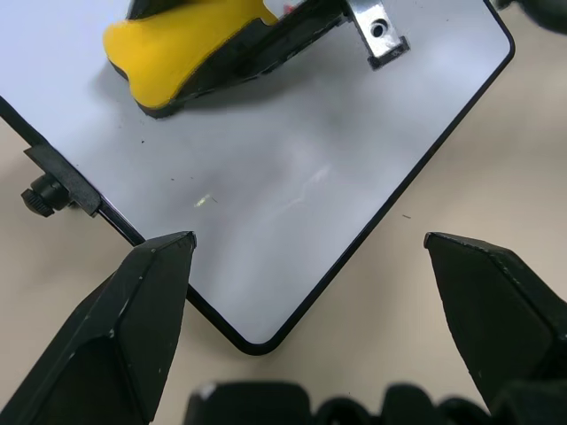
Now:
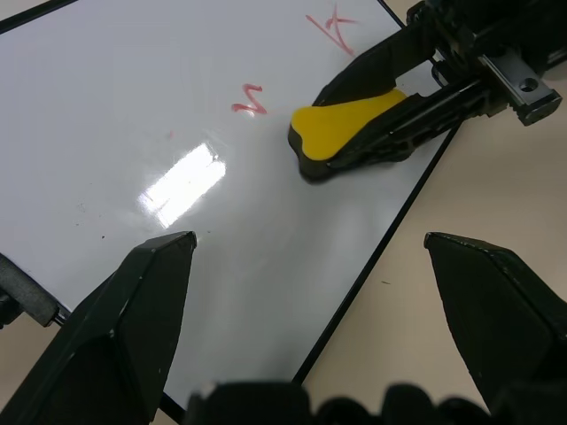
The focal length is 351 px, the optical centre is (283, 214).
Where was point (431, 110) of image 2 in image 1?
moved
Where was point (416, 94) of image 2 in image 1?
moved
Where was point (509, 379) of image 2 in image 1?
on the gripper
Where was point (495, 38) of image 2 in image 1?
out of view
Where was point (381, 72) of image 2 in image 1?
out of view
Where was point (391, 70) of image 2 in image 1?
out of view
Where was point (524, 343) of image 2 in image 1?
on the gripper
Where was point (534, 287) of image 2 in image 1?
on the gripper
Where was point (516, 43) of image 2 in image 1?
out of view
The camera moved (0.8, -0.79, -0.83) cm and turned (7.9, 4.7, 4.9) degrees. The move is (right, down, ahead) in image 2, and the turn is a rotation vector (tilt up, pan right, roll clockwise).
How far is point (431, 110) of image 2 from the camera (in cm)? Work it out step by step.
In image 1: it moved, so can't triangulate
Estimated depth ≈ 14.4 cm
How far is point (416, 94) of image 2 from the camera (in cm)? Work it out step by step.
In image 1: it moved, so can't triangulate
Estimated depth ≈ 15.2 cm
